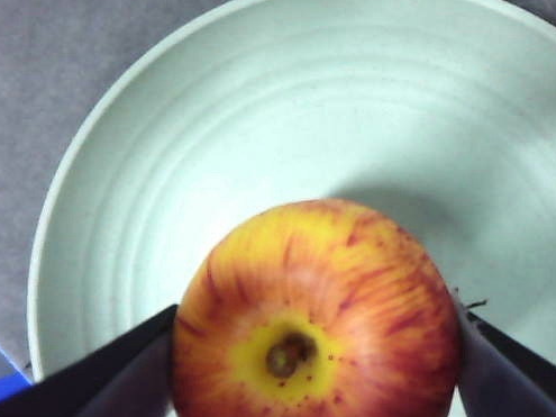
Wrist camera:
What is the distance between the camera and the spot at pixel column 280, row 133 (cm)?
Depth: 16.8 cm.

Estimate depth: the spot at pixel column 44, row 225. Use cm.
Estimated at 16.6 cm.

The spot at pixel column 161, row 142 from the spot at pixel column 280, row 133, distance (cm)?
3.9 cm or so.

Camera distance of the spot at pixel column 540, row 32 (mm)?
I'd estimate 138 mm.

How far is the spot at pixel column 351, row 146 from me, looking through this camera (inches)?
Depth: 6.5 in.

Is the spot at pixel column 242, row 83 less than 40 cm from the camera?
yes

